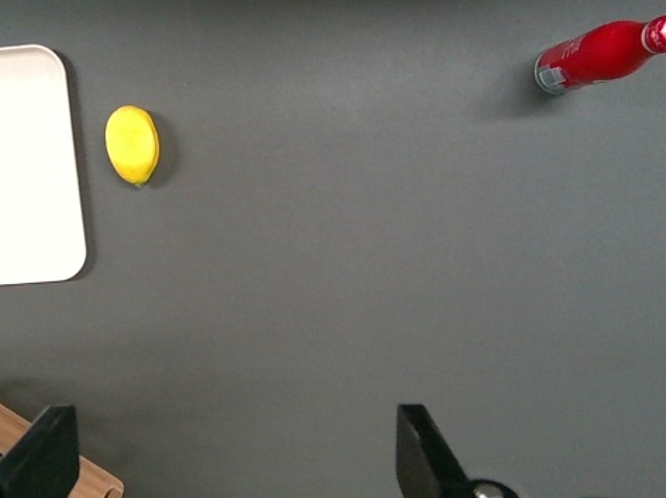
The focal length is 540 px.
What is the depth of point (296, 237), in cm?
64.1
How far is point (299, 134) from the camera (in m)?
0.627
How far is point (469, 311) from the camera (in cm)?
65.1
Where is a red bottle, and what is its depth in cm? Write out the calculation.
Location: (617, 48)
Endpoints: (605, 24), (622, 76)
Span in the image = sqrt((622 - 605)**2 + (76 - 24)**2) = 55 px
True span ~ 5.0 cm
Depth = focal length * true span / span in the image = 540 * 5.0 / 55 = 49.1 cm
